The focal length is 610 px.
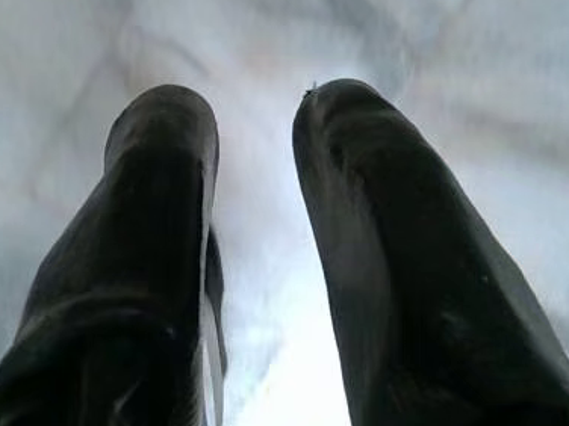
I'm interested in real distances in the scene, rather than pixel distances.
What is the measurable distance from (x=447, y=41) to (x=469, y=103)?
0.219 feet

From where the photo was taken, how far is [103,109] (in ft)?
1.950

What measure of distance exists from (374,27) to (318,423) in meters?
0.408

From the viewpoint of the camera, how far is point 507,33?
62.7 centimetres

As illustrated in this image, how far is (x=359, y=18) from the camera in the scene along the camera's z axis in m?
0.610

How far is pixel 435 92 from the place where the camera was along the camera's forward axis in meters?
0.625

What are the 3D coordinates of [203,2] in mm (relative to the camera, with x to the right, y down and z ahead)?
(-81, -209, 594)

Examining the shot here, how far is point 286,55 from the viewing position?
607mm

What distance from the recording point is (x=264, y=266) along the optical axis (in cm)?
62.5

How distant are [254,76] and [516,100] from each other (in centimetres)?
26.8

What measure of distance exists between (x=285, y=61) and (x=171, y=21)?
119 millimetres

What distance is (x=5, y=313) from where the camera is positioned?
0.602m

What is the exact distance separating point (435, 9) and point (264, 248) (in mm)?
296

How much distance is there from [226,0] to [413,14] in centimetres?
18.8

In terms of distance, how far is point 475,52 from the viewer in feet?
2.051

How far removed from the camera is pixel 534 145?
2.109 feet

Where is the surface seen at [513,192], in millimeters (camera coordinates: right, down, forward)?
(234, -22, 645)

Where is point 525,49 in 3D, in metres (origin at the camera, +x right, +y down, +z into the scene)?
(0.243, -0.167, 0.630)
